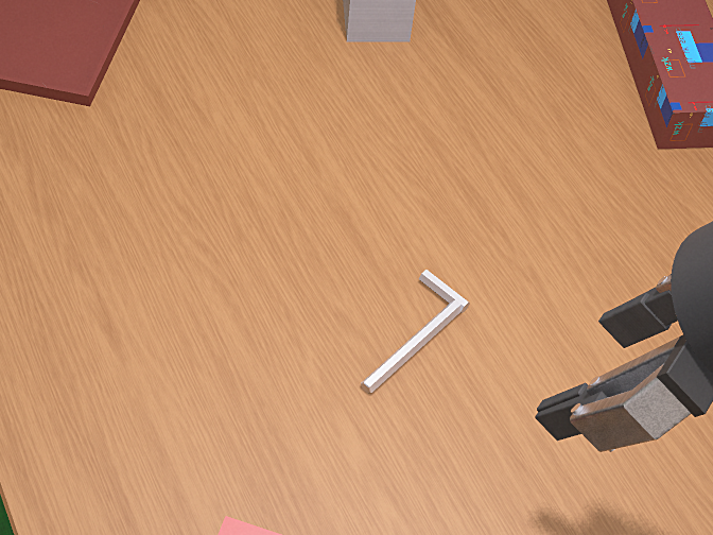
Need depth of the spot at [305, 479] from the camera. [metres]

0.621

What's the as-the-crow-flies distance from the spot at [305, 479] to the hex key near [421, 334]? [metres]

0.113

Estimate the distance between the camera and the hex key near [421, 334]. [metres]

0.672

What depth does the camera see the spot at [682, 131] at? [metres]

0.769

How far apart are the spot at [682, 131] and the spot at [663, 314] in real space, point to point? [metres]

0.336

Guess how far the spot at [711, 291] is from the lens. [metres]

0.374

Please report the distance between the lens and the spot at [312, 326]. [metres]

0.679

